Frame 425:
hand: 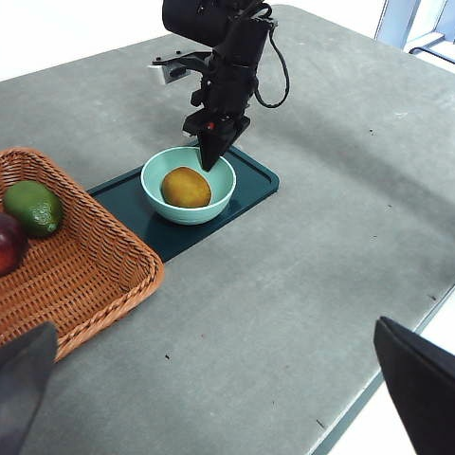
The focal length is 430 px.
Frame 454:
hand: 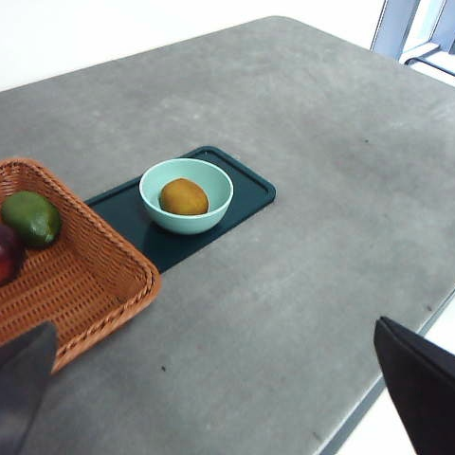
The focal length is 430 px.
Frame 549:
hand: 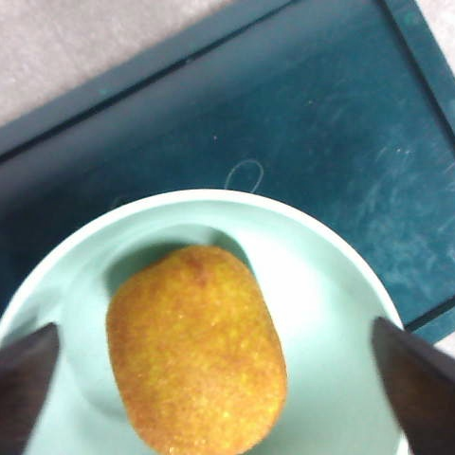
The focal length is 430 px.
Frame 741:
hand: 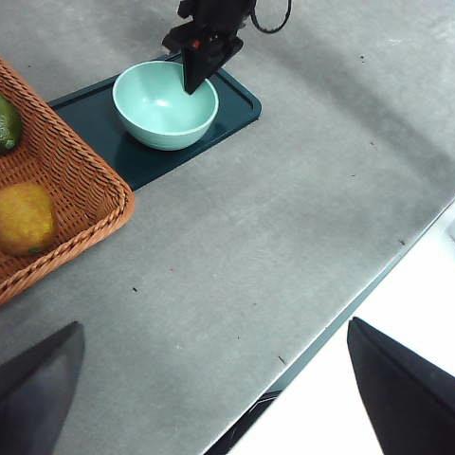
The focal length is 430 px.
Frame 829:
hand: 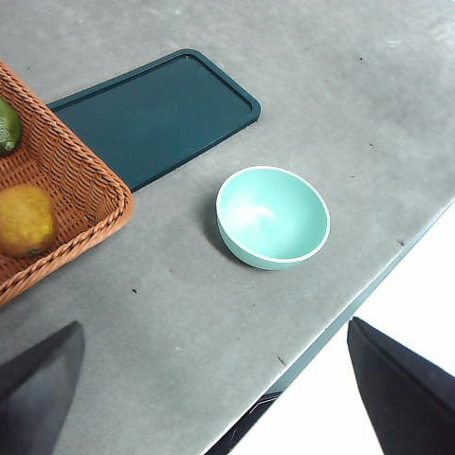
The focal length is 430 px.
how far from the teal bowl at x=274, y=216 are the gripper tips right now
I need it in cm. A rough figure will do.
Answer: 38 centimeters from the fingertips.
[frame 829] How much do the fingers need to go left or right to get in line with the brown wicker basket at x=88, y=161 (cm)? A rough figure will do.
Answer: About 13 centimeters to the left.
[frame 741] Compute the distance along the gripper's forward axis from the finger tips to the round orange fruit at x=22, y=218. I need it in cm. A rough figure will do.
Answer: Around 26 centimeters forward.
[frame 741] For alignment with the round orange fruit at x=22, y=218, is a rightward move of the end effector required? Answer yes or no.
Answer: No.
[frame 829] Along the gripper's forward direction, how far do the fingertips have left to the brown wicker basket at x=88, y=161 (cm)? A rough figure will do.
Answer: Roughly 31 centimeters ahead of the tips.
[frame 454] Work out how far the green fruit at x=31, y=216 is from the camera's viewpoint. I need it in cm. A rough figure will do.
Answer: The camera is 49 centimeters from the green fruit at x=31, y=216.
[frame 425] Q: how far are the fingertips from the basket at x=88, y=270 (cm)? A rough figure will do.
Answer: Around 40 centimeters, I'd say.
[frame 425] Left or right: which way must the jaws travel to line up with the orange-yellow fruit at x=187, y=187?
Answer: Pretty sure it's left.
